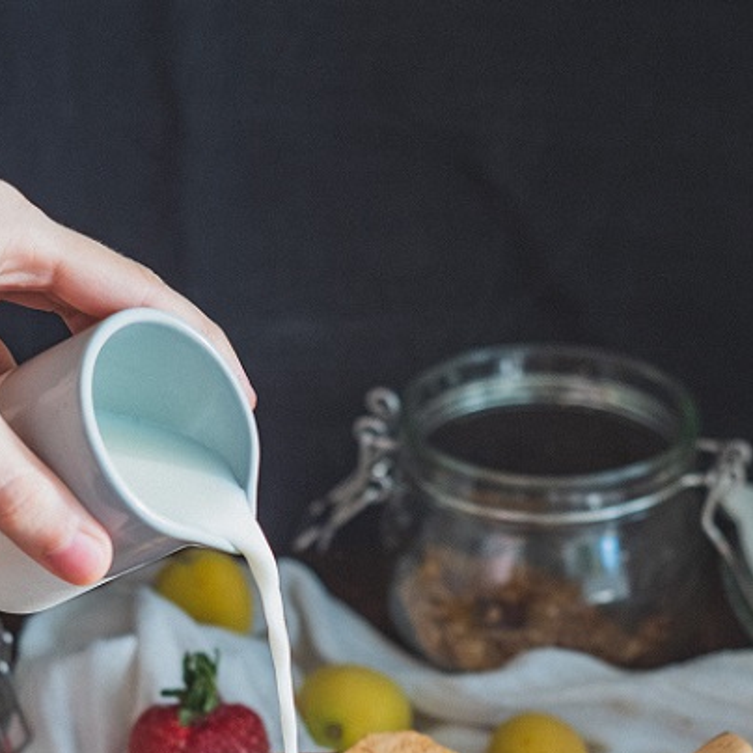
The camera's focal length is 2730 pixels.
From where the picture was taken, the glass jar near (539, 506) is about 89 centimetres away.
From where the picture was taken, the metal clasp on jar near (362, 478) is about 95 centimetres away.
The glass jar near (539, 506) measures 11 centimetres across.
